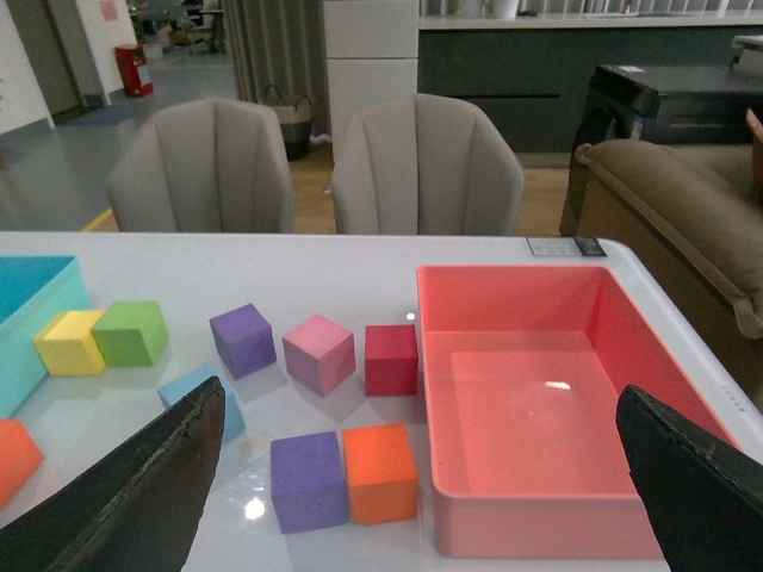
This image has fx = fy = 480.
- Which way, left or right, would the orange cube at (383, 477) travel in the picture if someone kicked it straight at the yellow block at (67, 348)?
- left
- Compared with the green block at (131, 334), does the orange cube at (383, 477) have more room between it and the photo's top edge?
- yes
